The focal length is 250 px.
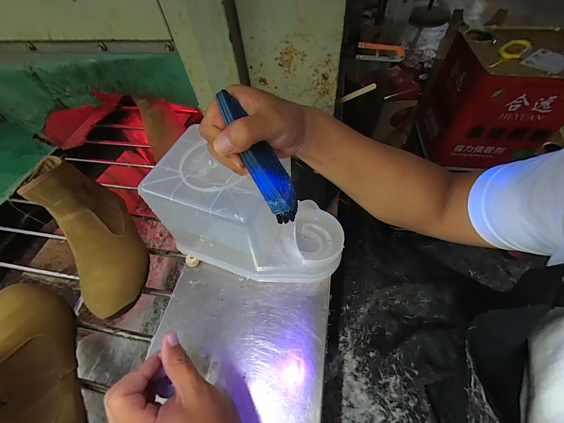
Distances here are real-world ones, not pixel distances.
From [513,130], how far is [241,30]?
2.118 feet

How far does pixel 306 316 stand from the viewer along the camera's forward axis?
35.3 centimetres

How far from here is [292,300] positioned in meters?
0.368

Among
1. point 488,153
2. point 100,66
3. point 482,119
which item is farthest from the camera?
point 488,153

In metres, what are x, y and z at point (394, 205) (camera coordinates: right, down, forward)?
(0.147, -0.007, 0.324)

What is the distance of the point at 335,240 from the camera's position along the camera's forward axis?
0.367 meters

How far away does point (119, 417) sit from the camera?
0.199 m

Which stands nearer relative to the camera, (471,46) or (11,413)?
(11,413)

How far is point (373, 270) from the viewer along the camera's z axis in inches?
17.87

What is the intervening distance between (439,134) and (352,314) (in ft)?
1.843

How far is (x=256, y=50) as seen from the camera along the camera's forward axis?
351mm

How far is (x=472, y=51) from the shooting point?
0.583m

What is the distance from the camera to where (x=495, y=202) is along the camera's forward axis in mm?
266

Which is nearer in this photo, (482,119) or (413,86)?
(482,119)

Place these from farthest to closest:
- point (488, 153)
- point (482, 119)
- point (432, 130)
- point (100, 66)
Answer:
point (432, 130)
point (488, 153)
point (482, 119)
point (100, 66)

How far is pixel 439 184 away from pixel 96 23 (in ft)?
1.714

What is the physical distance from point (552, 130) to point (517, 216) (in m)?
0.526

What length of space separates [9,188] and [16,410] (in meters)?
0.551

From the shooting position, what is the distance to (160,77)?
0.420 metres

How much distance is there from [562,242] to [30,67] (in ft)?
2.575

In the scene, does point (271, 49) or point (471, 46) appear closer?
point (271, 49)

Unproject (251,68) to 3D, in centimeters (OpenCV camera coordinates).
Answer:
(-4.6, -21.4, 37.2)

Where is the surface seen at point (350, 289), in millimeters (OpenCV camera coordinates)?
(126, 143, 453)
